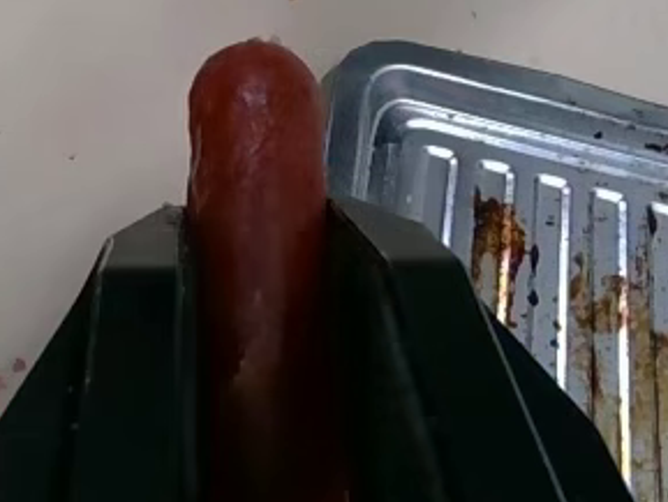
The range from the camera to the spot at 583,8 is 0.228 m.
The z-distance from the camera to the spot at 5,320 is 0.163 m.
As for the spot at 424,299 and the spot at 646,473, the farther away is the spot at 646,473.
Looking through the camera, the reddish-brown sausage at 260,204 is about 0.088 m away.
The straight-line distance between the spot at 583,8 and the reddish-brown sausage at 260,204 is 0.165 m.
Relative to the camera, the spot at 574,28 sits at a depth of 0.224 m.
The camera sees the spot at 403,19 at a depth of 0.213 m.
The straight-line distance between the spot at 403,19 and the spot at 646,473 is 0.108 m.
